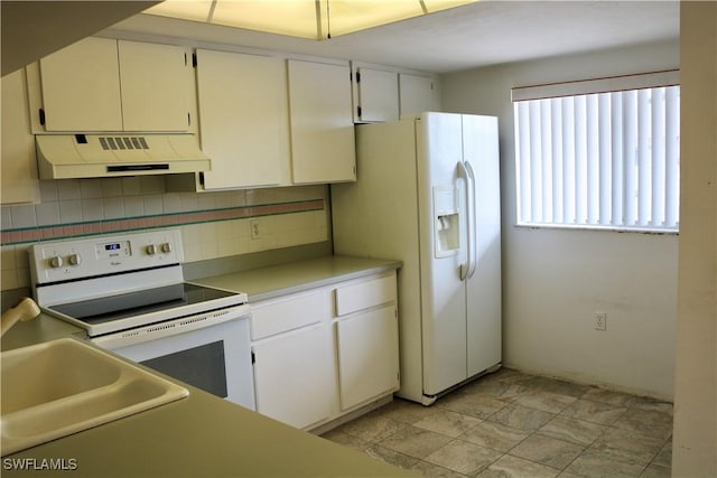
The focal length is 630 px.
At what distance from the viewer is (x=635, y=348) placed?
12.6 feet

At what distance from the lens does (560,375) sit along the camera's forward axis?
13.6 feet

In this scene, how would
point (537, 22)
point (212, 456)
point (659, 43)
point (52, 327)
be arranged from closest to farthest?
1. point (212, 456)
2. point (52, 327)
3. point (537, 22)
4. point (659, 43)

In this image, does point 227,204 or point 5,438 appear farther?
point 227,204

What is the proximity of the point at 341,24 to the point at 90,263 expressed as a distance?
162cm

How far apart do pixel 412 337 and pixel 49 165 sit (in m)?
2.21

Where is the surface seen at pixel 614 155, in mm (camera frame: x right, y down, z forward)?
(1516, -498, 3748)

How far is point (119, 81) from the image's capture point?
274cm

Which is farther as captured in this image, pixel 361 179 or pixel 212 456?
pixel 361 179

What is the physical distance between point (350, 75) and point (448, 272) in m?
1.32

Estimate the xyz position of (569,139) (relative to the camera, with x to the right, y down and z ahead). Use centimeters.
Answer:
(131, -62, 392)

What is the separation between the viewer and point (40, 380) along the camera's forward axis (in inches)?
73.8

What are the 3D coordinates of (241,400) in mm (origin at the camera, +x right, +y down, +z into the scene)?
(-535, 737, 2891)

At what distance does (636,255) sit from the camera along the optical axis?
12.3 feet

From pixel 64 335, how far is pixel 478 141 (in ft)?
8.65

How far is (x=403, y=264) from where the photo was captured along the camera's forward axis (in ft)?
12.3

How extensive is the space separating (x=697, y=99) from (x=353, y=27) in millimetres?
1648

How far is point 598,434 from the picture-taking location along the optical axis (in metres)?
3.33

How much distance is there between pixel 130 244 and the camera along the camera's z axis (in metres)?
3.00

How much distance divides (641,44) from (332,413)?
2.69m

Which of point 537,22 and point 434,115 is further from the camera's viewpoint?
point 434,115

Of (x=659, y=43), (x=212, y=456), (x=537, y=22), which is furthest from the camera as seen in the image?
(x=659, y=43)

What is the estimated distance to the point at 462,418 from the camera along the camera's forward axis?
3.58 metres
